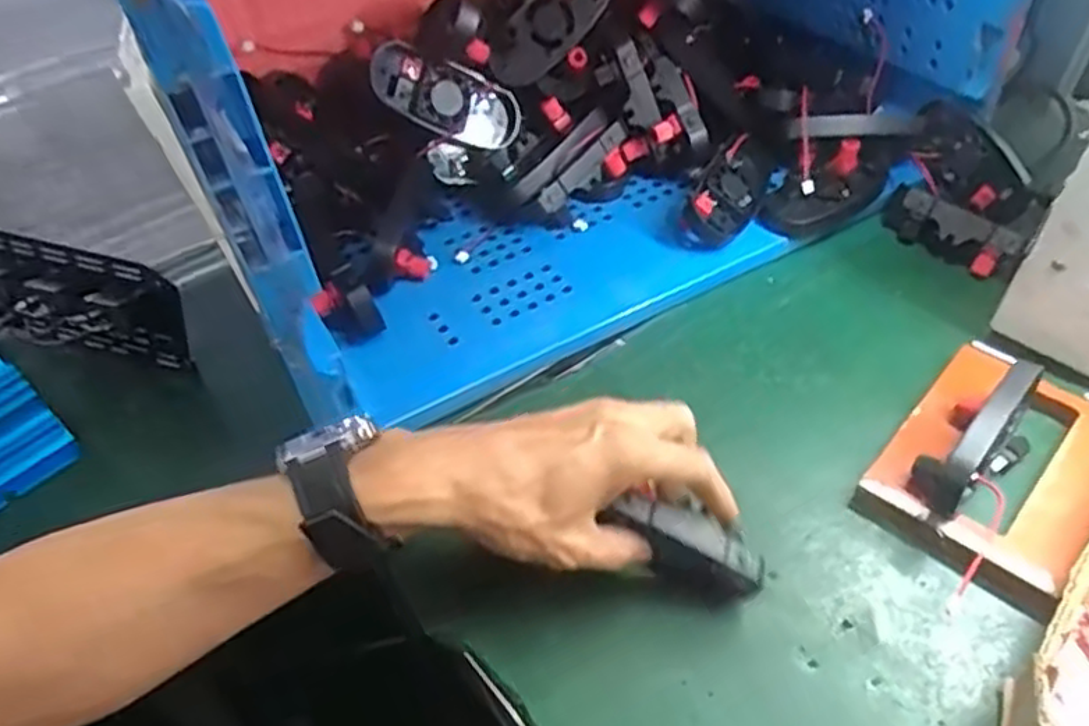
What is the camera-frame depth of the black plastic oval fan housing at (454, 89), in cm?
63.5
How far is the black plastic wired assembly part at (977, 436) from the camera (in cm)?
48.0
